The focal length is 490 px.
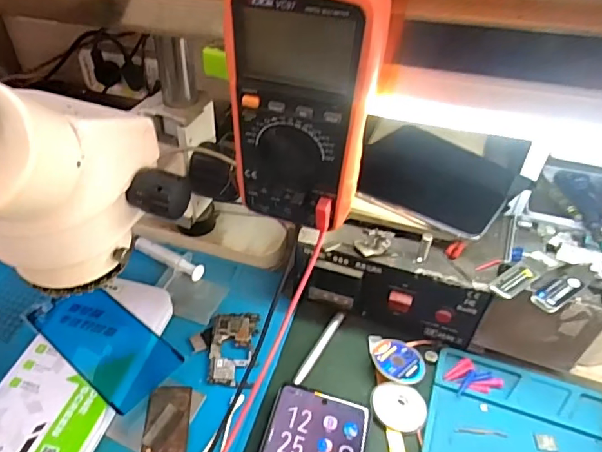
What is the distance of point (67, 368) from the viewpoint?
397 millimetres

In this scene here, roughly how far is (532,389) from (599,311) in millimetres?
85

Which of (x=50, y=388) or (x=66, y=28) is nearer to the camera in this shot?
(x=50, y=388)

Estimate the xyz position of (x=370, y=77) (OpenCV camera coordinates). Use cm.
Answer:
(3.8, -8.5, 29.3)

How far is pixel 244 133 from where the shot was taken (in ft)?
1.102

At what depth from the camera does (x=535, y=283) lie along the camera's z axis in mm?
409

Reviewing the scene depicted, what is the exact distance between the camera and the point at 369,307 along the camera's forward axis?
466 mm

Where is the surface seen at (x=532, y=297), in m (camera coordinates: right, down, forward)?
(0.170, 0.055, 0.398)

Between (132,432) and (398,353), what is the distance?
240mm

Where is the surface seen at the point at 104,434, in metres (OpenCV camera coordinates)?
(-0.161, 0.171, 0.378)

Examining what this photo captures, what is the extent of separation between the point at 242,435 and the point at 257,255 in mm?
194

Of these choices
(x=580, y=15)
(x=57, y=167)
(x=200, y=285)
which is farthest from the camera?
(x=200, y=285)

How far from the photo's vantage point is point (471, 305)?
42.1 centimetres

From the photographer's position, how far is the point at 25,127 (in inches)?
8.74

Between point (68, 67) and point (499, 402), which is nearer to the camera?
point (499, 402)

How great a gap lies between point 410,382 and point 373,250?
0.115m

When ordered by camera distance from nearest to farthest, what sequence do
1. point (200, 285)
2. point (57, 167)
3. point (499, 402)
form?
point (57, 167)
point (499, 402)
point (200, 285)

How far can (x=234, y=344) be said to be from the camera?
0.446 meters

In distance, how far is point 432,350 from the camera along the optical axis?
463 millimetres

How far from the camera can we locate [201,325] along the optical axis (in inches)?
18.09

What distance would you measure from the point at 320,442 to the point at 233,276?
0.643 feet

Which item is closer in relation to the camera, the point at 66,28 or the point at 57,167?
the point at 57,167

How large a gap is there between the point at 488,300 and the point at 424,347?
0.078 meters
